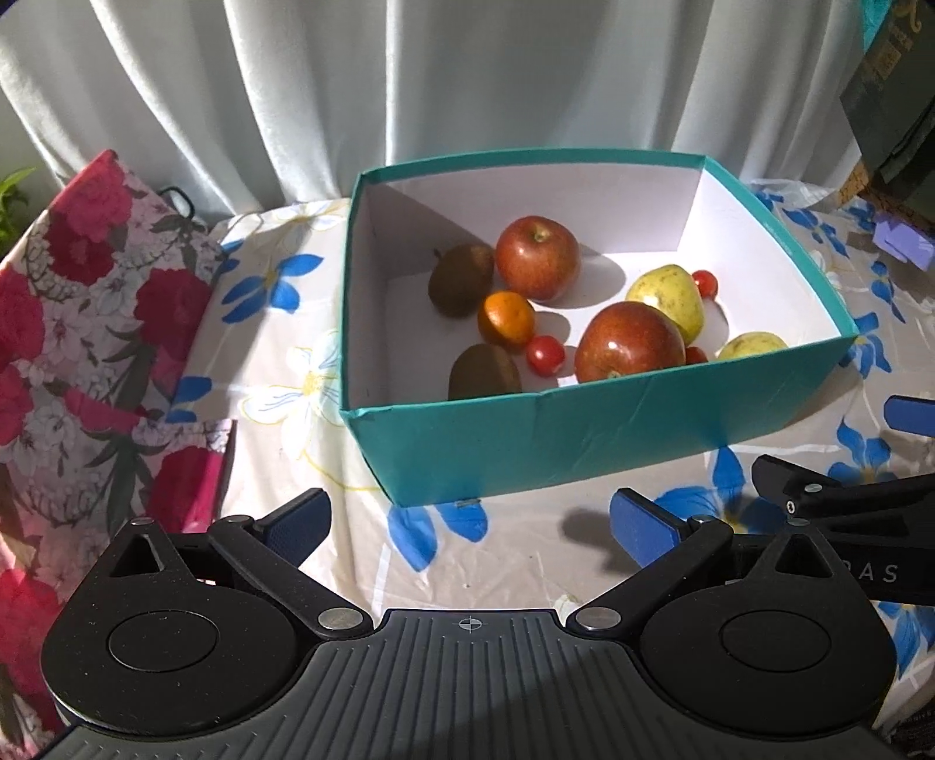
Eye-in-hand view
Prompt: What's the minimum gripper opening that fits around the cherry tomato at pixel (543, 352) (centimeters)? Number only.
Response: 2.8

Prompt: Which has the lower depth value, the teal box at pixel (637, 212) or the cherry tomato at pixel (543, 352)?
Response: cherry tomato

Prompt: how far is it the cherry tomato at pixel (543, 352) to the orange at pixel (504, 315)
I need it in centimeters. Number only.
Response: 3.6

